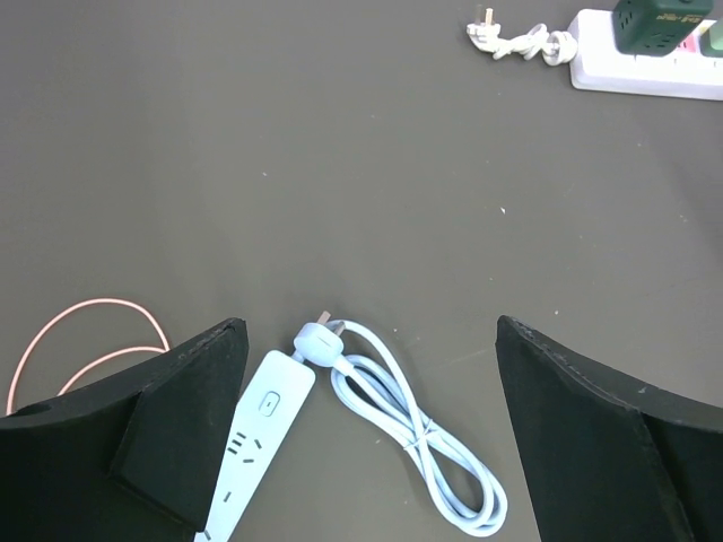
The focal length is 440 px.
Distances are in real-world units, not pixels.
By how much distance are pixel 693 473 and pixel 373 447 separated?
12.92 inches

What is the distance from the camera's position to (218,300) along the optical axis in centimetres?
38.3

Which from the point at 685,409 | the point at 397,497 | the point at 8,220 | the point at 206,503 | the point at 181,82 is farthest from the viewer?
the point at 181,82

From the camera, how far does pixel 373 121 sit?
17.25 inches

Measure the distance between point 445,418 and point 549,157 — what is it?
0.899 ft

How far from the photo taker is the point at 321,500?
0.35 m

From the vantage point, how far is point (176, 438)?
0.10 m

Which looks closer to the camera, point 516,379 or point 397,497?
point 516,379

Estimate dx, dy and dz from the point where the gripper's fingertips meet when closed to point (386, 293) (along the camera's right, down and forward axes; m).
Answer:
(0.016, 0.000, 0.245)

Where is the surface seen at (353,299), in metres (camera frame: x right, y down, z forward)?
(-0.013, 0.025, 0.391)

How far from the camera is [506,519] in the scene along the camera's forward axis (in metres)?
0.35

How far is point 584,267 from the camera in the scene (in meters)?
0.41

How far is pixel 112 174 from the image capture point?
407 mm

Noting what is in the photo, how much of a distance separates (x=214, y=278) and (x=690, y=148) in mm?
494

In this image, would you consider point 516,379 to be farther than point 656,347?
No

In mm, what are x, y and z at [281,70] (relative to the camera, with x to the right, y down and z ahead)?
(-87, -205, 447)

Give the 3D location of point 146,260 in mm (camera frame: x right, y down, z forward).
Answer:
(-195, -10, 388)

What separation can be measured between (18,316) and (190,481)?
0.36 meters

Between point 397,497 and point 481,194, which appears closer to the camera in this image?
point 397,497

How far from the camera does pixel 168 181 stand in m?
0.41

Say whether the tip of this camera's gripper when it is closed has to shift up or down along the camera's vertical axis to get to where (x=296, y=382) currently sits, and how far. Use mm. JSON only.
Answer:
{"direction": "down", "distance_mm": 67}

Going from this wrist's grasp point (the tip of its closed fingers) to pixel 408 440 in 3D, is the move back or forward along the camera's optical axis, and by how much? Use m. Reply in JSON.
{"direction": "forward", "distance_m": 0.193}

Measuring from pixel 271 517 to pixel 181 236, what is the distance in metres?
0.25

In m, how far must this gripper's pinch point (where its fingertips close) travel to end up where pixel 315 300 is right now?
0.24

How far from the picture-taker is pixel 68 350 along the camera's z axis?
1.194ft

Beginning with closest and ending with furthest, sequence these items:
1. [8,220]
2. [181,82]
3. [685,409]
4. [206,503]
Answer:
1. [685,409]
2. [206,503]
3. [8,220]
4. [181,82]

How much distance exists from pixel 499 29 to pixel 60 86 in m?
0.45
